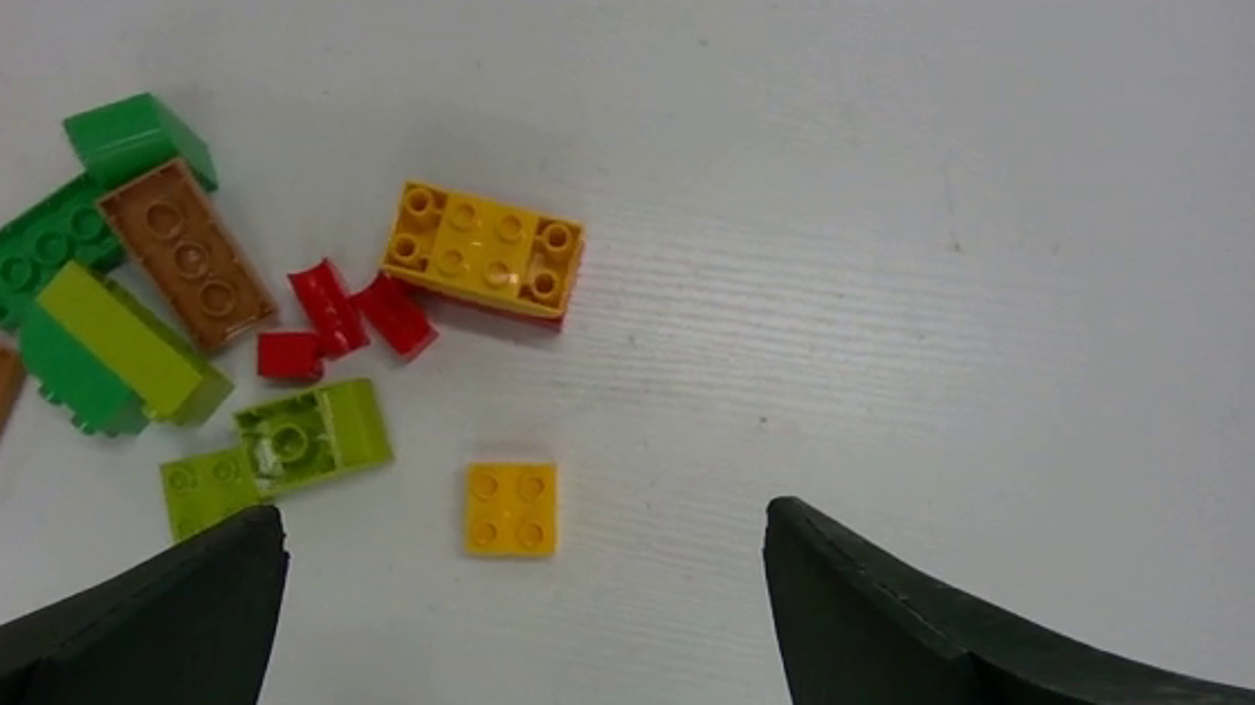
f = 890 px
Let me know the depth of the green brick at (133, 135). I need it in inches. Estimated at 11.6 inches.
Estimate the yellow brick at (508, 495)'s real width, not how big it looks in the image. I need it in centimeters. Best guess: 3.0 centimeters.
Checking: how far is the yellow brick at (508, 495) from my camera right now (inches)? The yellow brick at (508, 495) sits about 12.2 inches away.
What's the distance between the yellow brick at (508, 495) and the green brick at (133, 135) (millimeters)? The distance is about 175 millimeters.
